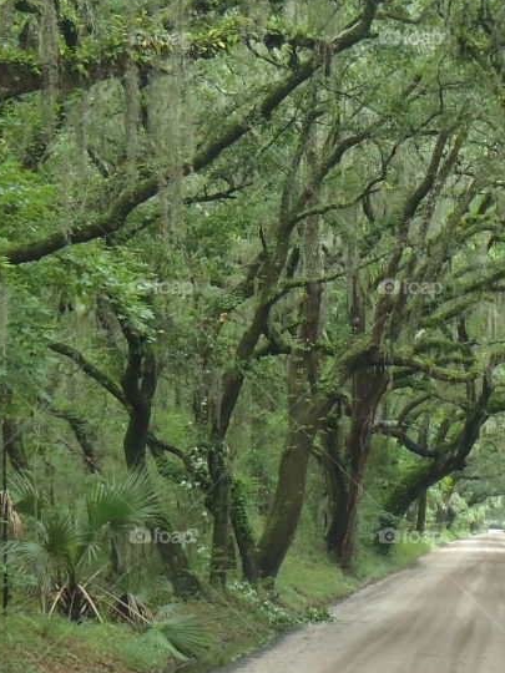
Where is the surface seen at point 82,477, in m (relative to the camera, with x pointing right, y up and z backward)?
(-2.85, -2.39, -24.61)

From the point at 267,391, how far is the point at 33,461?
6.62 m

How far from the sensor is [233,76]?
19909 mm

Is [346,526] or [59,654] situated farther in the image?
[346,526]

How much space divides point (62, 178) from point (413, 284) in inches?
567

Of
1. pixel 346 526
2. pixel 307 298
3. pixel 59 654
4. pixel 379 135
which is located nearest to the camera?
pixel 59 654

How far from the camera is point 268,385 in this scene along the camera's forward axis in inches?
1152

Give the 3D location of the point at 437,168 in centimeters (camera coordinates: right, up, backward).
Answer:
(326, 295, -2565)

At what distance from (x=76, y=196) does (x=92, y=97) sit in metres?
1.10

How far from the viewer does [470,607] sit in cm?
3092

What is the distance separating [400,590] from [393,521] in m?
9.63

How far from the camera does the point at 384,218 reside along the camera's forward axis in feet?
94.5

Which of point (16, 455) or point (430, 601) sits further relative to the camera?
point (430, 601)

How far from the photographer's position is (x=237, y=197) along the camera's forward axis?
74.7 ft

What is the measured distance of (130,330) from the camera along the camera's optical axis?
20.4 metres

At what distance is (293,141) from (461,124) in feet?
8.55

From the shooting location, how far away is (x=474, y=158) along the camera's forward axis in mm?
26751

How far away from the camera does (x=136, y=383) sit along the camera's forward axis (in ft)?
73.3

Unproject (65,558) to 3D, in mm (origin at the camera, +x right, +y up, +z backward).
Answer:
(-2322, -2773, -18103)

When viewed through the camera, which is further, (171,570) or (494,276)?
(494,276)

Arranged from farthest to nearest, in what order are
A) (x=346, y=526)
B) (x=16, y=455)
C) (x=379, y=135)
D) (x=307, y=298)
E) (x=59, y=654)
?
(x=346, y=526) → (x=307, y=298) → (x=379, y=135) → (x=16, y=455) → (x=59, y=654)

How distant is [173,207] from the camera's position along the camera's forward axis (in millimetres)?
15713

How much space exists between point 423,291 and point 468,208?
2.67 m
